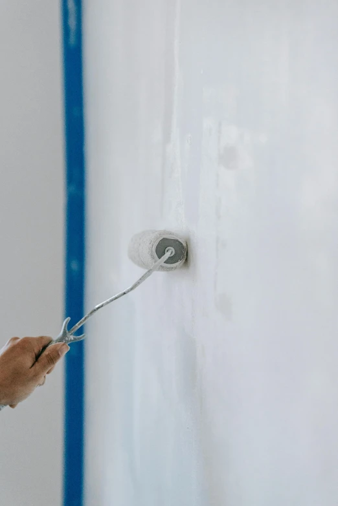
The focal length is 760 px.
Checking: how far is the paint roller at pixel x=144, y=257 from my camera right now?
about 110.6 cm

